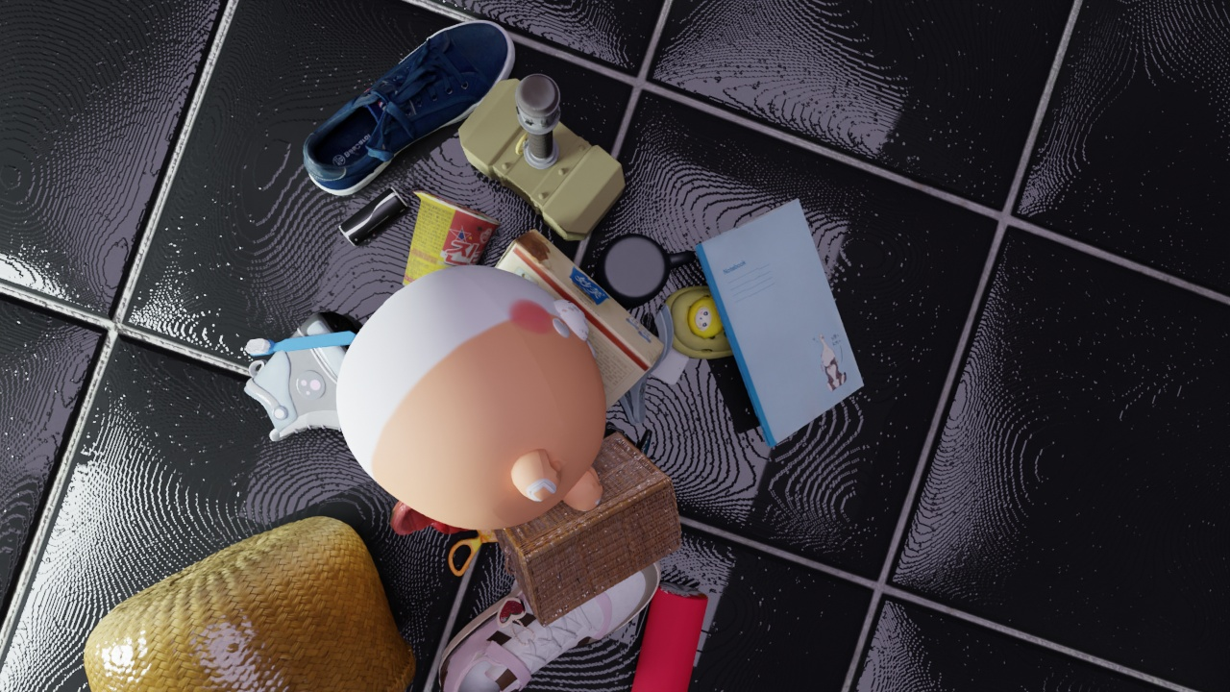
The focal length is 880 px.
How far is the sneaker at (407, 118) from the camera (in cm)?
102.8
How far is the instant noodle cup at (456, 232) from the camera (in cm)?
104.9
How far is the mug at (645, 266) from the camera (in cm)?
105.8
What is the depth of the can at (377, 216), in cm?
106.9
